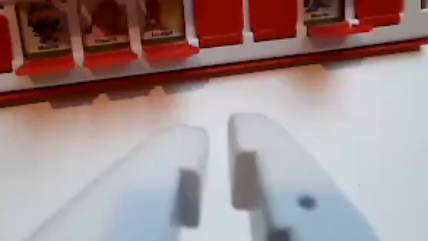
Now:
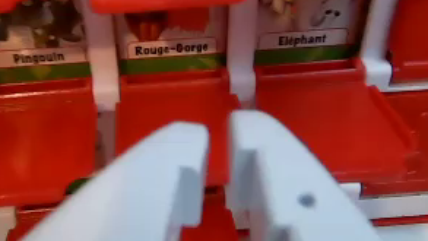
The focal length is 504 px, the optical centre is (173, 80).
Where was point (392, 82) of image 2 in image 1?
out of view
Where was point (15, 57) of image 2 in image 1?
out of view
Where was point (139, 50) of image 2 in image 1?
out of view
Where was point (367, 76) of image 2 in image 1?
out of view
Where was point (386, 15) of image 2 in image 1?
out of view
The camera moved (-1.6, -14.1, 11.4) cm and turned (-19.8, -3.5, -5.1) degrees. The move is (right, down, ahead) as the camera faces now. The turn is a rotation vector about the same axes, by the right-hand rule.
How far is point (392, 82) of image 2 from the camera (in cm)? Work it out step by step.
Match in image 1: out of view, so can't triangulate
Depth by eye ≈ 11.9 cm
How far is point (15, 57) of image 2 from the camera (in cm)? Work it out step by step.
Match in image 1: out of view, so can't triangulate
Depth by eye ≈ 11.7 cm
